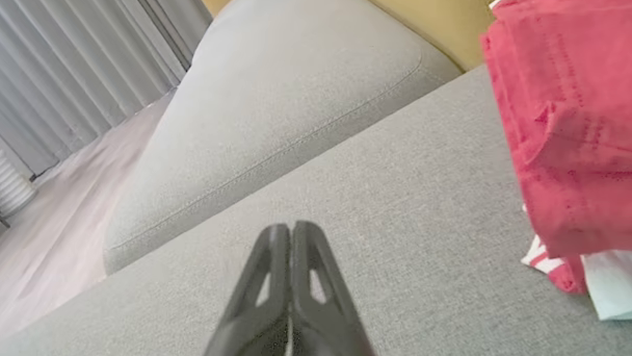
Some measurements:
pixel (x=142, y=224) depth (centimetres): 69
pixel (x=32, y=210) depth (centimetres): 303
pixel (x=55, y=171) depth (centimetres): 374
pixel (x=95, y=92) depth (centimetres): 383
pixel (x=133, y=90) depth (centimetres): 384
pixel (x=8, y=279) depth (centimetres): 211
